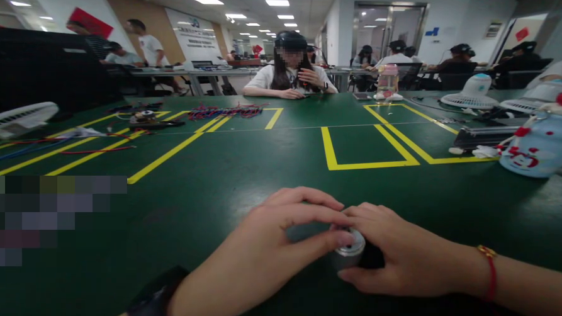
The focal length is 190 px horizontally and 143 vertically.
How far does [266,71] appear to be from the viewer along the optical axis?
1.202 metres

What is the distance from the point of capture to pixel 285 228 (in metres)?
0.172

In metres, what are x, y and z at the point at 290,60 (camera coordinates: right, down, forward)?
(0.047, -0.791, 1.111)

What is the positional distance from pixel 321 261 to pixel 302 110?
90.3 centimetres

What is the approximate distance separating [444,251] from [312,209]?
136 mm

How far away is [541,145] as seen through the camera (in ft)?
0.726

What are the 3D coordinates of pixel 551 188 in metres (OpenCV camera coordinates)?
(0.451, 0.076, 0.238)

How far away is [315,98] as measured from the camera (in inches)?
40.43

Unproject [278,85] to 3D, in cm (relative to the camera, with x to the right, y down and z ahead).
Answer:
(-1.8, -59.4, 117.1)

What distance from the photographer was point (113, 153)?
0.597 m

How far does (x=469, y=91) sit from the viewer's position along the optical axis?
602mm

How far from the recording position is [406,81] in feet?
6.616

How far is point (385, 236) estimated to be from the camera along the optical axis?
0.616 ft

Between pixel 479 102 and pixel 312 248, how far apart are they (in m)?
0.988

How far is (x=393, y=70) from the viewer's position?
0.646 meters
